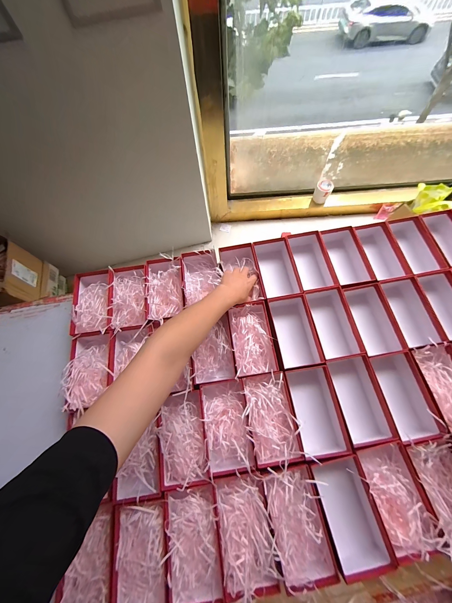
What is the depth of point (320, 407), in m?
0.442
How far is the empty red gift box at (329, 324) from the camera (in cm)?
54.6
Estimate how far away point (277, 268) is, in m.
0.559
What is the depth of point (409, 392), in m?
0.442
